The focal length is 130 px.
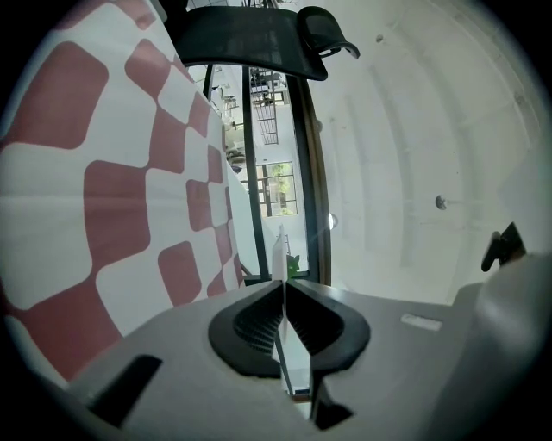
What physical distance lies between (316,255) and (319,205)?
180 mm

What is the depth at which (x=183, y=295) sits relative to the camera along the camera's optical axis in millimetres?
147

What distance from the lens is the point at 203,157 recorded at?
0.230 meters

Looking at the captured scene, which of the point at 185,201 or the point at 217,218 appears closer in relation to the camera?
the point at 185,201

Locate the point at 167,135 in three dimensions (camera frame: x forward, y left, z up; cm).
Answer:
(13.3, 15.6, 11.9)

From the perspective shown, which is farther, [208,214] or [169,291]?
[208,214]

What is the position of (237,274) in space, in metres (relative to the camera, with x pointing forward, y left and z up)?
(0.362, 0.120, -0.164)

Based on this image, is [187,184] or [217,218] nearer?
[187,184]

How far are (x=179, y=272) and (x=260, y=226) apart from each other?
1.073 ft

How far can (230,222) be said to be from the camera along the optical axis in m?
0.360

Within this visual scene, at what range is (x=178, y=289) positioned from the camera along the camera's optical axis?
0.466 feet

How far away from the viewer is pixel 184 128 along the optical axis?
16.5 cm

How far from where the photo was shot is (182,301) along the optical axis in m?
0.143

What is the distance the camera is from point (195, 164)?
0.206 meters

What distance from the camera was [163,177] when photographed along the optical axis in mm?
135

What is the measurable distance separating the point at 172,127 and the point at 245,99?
1.483ft

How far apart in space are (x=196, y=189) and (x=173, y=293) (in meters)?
0.171

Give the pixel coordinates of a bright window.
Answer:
[279, 186]
